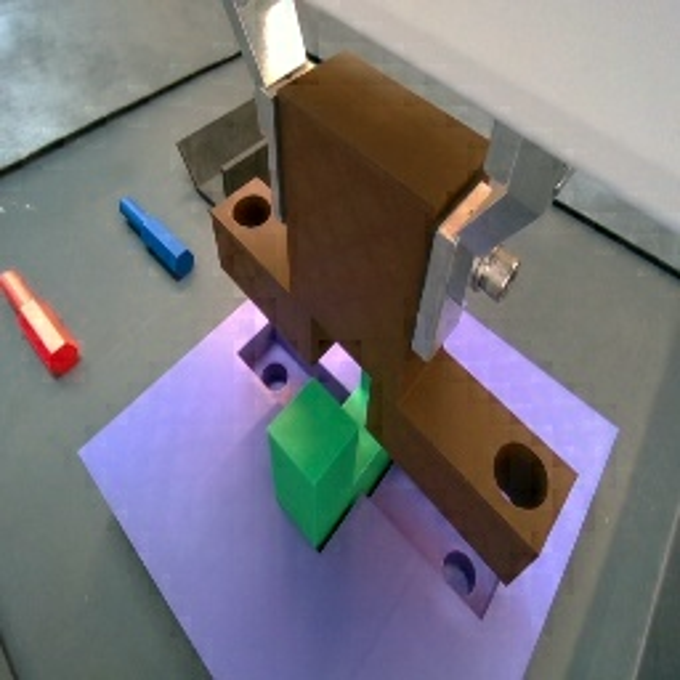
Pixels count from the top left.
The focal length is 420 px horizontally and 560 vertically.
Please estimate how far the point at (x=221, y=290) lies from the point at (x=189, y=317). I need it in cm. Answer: ~3.4 centimetres
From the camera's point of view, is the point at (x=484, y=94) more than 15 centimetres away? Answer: No
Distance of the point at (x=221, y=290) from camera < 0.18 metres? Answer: No
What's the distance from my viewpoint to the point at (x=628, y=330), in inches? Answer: ~14.4 inches
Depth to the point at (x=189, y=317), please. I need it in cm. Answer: ~36.1 centimetres
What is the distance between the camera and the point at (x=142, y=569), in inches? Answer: ~10.2 inches
